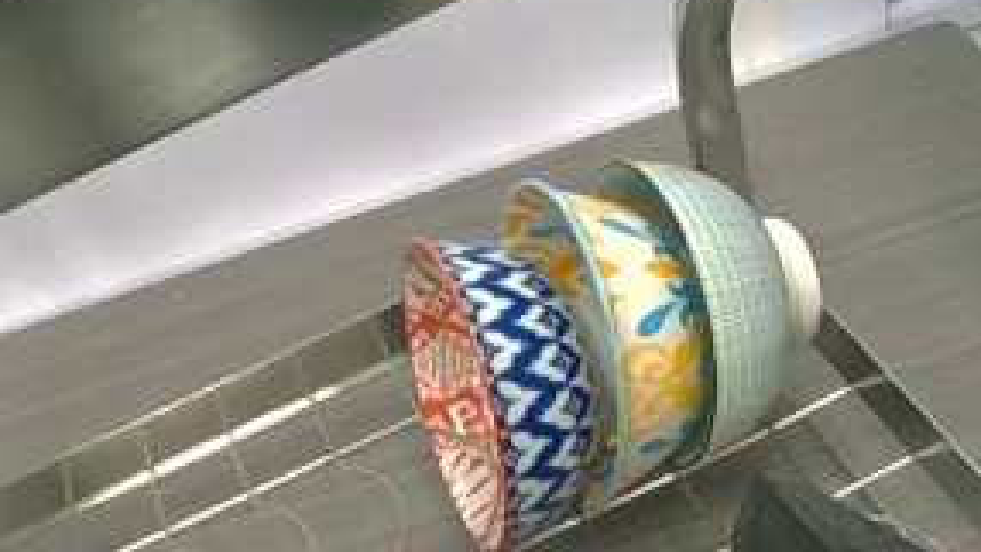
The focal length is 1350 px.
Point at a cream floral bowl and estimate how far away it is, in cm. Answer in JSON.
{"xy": [625, 279], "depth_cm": 43.7}
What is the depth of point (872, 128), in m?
0.655
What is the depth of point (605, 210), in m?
0.455
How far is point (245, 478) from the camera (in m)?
0.620
